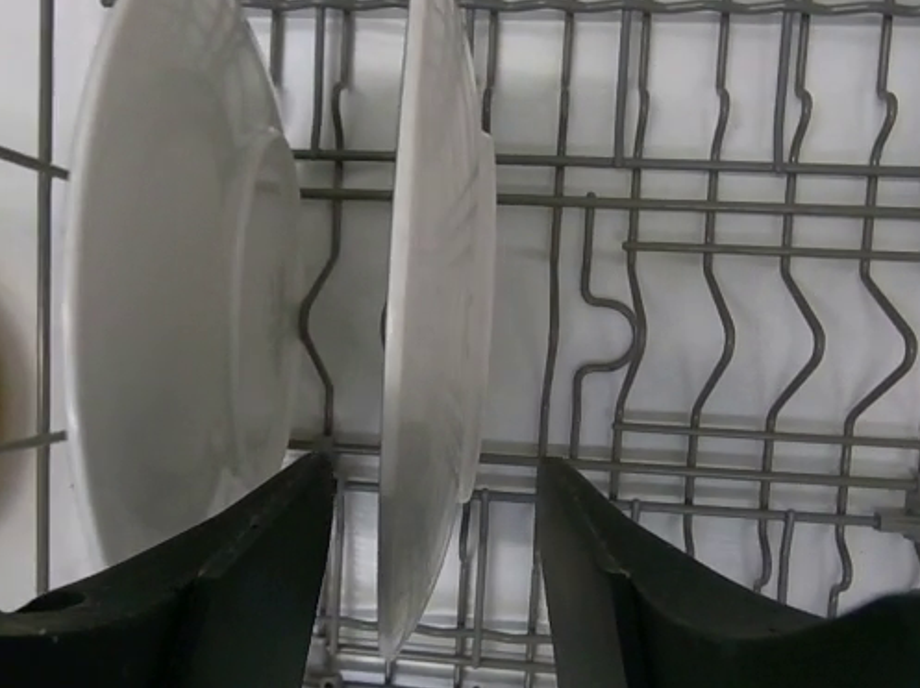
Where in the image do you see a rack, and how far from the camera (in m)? (741, 163), 0.275 m
